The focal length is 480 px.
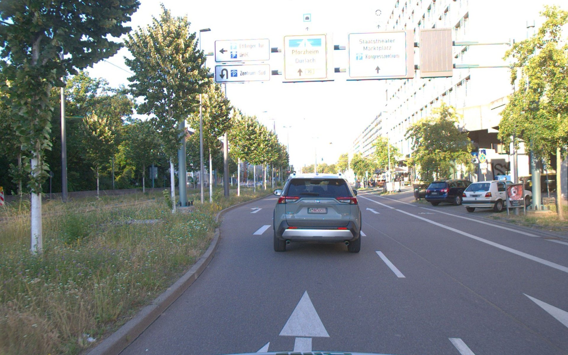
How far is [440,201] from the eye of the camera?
28.3 meters

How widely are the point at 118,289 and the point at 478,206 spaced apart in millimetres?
19412

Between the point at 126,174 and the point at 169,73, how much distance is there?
59.4 m

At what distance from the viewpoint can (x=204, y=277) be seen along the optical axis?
7584 mm

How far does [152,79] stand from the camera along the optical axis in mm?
16875

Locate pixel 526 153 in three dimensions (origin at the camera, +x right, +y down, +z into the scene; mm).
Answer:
(8802, -723, 17667)

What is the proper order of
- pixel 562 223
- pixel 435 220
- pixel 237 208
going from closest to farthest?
pixel 562 223, pixel 435 220, pixel 237 208

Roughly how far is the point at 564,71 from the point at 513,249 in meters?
8.42

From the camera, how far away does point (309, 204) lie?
8.94 meters

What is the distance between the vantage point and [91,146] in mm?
37297

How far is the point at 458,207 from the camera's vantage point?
26632 millimetres

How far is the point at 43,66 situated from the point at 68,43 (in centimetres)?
53

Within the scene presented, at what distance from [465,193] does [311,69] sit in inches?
374

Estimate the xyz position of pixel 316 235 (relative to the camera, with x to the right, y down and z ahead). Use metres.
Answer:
(0.51, 1.07, 8.82)

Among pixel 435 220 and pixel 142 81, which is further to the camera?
pixel 435 220

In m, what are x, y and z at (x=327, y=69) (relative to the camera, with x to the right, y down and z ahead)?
(1.64, -4.18, 19.99)

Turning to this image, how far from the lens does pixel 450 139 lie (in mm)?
31976

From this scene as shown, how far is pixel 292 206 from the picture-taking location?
892 centimetres

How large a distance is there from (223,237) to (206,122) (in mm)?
14595

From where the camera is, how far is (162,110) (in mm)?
17021

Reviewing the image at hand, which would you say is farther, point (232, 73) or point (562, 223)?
point (232, 73)

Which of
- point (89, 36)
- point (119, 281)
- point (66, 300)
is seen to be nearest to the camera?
point (66, 300)

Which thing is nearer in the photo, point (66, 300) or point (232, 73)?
point (66, 300)
